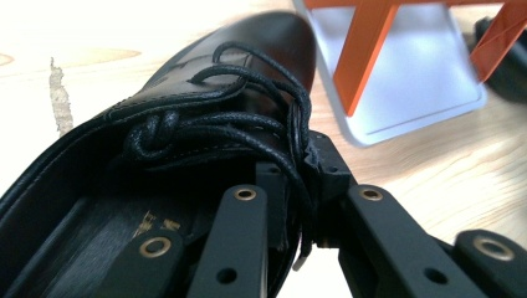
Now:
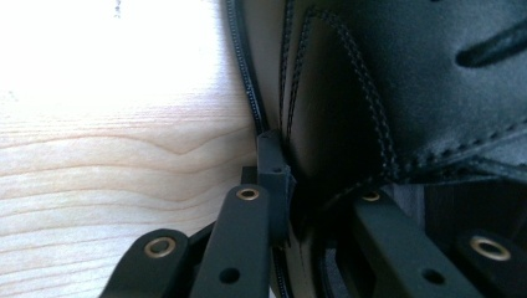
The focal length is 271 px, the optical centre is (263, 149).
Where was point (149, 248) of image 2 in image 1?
on the gripper
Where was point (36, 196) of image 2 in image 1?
out of view
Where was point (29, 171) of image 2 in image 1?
out of view
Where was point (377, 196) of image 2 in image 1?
on the gripper
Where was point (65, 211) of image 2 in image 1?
out of view
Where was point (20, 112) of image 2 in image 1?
out of view
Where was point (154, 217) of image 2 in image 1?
out of view
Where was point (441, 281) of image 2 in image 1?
on the gripper
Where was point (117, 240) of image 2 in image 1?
out of view
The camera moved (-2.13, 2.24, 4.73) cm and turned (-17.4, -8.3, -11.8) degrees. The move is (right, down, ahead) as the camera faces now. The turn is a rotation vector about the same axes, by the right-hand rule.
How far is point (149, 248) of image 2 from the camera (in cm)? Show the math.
Match in image 1: it moves with the camera, so can't triangulate
Depth by eye ≈ 6.0 cm
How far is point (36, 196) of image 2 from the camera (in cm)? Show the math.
Match in image 1: out of view, so can't triangulate
Depth by eye ≈ 12.4 cm
